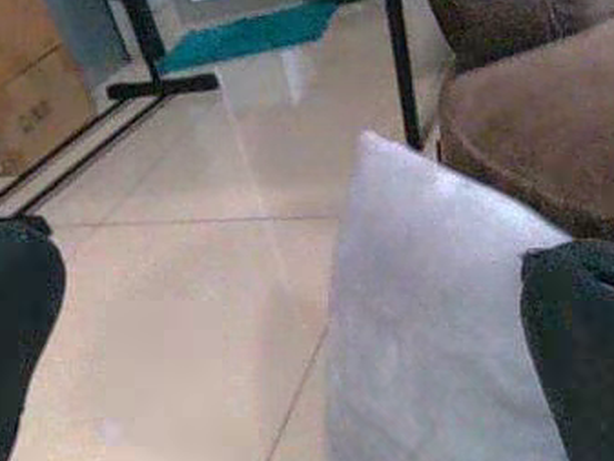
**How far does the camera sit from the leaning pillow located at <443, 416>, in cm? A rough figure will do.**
45 cm

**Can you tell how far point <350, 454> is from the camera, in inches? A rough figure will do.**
21 in

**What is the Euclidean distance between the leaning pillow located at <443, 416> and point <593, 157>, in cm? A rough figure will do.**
19 cm

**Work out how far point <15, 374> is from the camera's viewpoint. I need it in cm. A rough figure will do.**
8 cm

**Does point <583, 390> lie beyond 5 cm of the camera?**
yes

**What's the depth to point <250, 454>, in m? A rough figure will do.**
0.85 m

